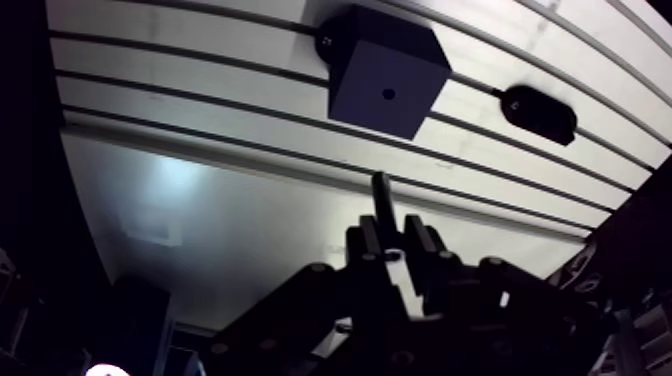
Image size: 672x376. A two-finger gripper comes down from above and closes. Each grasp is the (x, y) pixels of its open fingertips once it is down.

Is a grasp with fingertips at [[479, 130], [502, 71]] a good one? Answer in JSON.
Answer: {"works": false, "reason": "misses"}

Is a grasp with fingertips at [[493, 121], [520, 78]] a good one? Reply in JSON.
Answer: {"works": false, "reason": "slips"}

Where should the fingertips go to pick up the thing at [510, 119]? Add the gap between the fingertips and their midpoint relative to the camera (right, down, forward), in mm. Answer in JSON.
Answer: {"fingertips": [[533, 139], [556, 84]], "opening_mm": 75, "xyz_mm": [236, -83, 351]}

